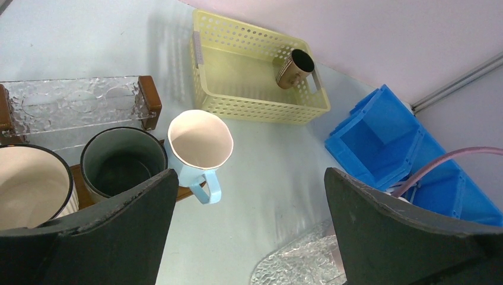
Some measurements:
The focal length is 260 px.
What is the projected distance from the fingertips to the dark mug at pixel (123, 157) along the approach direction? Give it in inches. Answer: 5.1 inches.
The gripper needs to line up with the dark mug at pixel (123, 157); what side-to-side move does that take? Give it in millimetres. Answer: Left 178 millimetres.
